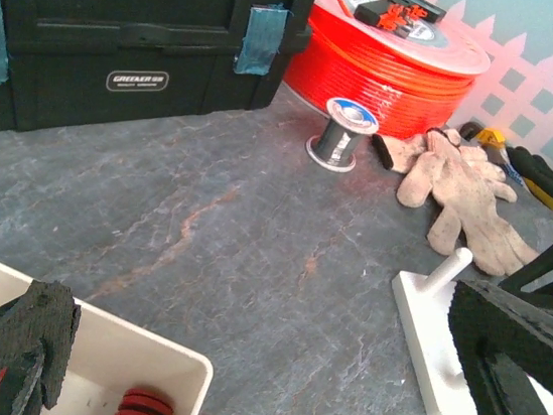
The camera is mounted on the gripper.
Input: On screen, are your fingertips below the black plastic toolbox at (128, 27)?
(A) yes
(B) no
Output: A
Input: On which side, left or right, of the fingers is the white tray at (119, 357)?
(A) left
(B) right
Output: A
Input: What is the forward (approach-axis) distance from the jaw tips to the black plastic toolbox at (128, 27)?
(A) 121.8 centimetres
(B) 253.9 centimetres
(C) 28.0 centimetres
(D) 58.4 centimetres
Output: C
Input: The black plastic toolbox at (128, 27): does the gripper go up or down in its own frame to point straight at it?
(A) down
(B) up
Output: B
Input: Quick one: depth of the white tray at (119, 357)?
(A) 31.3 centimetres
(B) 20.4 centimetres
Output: B
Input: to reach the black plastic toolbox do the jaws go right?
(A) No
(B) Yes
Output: A
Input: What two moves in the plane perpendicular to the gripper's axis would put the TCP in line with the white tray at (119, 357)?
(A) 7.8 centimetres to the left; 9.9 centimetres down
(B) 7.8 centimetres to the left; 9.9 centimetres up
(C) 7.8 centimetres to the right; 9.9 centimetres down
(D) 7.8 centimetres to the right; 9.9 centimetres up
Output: A
